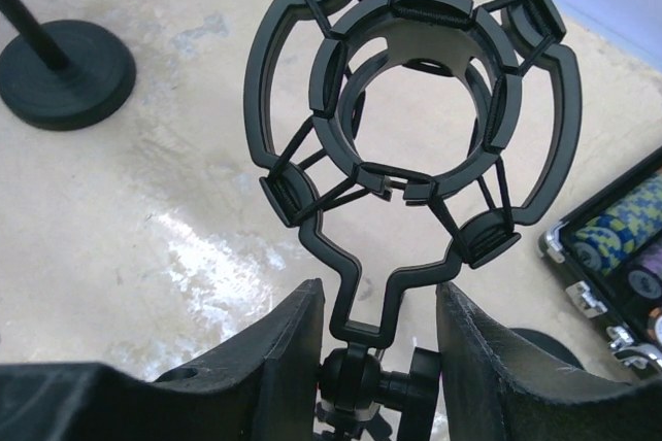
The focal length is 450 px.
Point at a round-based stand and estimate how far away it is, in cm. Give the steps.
Position in the image: (62, 99)
Edge pixels: (6, 104), (126, 46)
Apparent span = √((126 − 6)² + (104 − 46)²) = 133 px
Physical span ≈ 10.8 cm
Depth = focal length × physical span ÷ apparent span = 450 × 10.8 ÷ 133 = 36.5 cm
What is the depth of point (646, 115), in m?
0.44
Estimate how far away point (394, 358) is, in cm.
34.1
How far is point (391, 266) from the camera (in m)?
0.36
